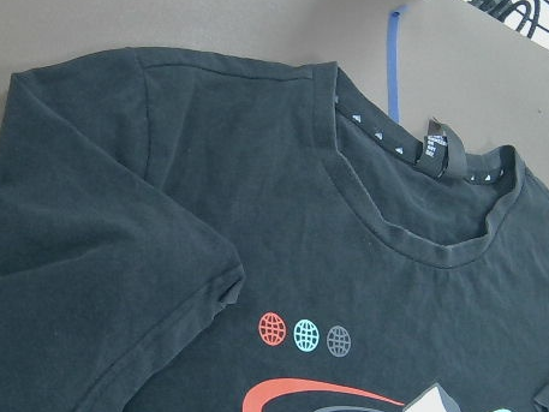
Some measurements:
What depth would a depth sensor at the camera report for the spot at pixel (503, 407)?
Estimated at 15.3 inches.
From the viewpoint of this shot, is the spot at pixel (22, 143) under 20 inches away?
yes
how far away is the spot at pixel (430, 282) from the camera in this shot
Around 15.0 inches.
Let me know the depth of the spot at pixel (114, 96).
It's roughly 11.3 inches from the lens.
